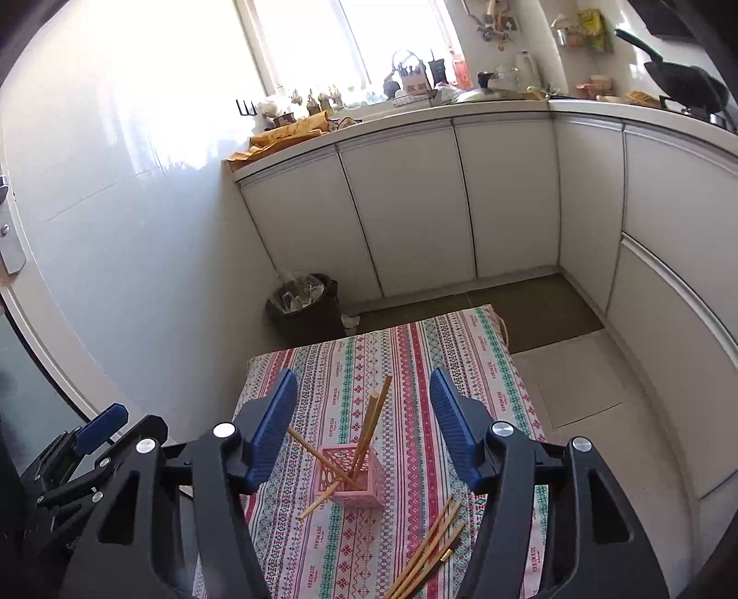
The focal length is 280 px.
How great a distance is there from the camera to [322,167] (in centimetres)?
88.4

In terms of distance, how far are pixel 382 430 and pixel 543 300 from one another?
914 mm

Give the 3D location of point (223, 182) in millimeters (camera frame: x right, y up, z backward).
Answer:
(-492, 427, -842)

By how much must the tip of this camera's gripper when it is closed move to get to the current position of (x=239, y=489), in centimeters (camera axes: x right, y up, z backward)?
(-3.5, -1.4, 7.0)

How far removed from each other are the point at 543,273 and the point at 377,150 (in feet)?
2.83

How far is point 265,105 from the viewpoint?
113.4 centimetres

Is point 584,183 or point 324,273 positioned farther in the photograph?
point 324,273

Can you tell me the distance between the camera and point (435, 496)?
337mm

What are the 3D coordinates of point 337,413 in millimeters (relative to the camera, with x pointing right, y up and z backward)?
(-51, -206, -512)

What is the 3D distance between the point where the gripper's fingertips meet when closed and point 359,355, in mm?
493

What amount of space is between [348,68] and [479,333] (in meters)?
1.49

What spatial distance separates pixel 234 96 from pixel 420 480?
147.1 cm

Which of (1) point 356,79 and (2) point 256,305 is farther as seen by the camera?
(1) point 356,79

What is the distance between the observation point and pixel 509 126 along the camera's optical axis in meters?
0.74

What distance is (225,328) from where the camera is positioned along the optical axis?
2.508 feet

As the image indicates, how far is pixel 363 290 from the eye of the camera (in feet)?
3.84

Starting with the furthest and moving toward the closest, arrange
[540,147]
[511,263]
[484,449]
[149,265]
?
[511,263], [540,147], [149,265], [484,449]

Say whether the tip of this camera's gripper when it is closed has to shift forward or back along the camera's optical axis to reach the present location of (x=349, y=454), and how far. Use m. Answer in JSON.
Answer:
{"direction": "forward", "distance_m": 0.229}

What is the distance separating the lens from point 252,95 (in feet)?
3.52

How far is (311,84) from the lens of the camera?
1180 millimetres

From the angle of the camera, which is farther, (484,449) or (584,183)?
(584,183)

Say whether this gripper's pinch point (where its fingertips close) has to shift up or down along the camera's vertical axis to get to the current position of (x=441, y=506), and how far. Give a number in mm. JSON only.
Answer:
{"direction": "down", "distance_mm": 252}

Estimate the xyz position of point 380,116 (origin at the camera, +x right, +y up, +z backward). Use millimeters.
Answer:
(78, 902, -1144)

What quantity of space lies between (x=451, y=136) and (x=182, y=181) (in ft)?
2.79

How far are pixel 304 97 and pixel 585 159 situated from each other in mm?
1317

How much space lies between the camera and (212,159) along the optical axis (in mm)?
783

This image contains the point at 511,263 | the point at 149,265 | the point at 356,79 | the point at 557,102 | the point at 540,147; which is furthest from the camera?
the point at 356,79
